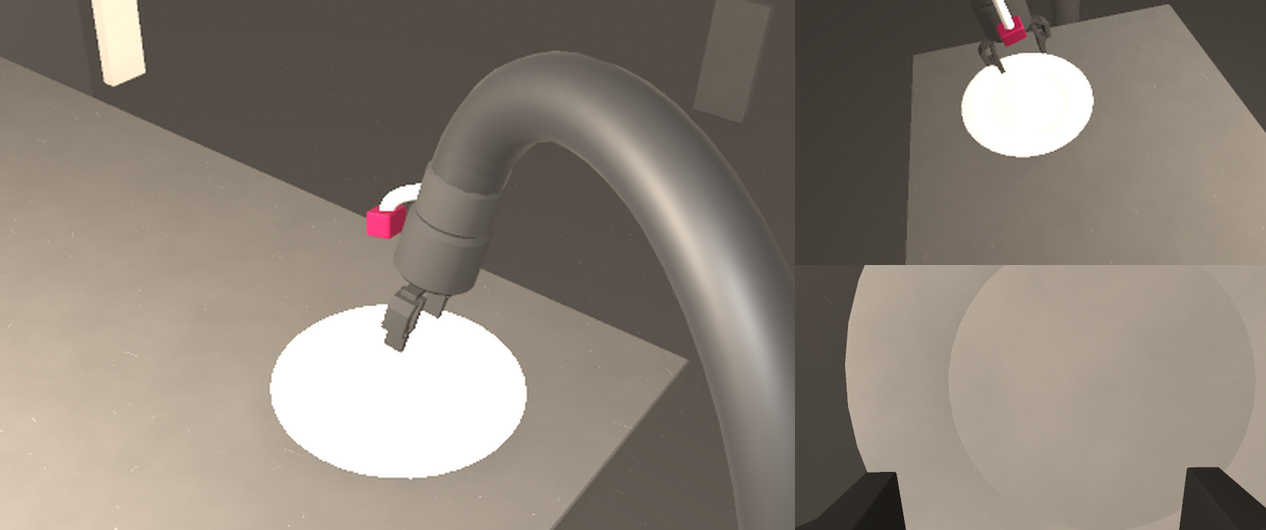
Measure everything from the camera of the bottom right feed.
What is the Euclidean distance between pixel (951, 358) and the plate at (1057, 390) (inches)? 2.3 inches
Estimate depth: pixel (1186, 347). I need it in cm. 16.6 centimetres
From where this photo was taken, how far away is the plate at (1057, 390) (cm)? 18.1 centimetres
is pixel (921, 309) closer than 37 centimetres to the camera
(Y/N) Y
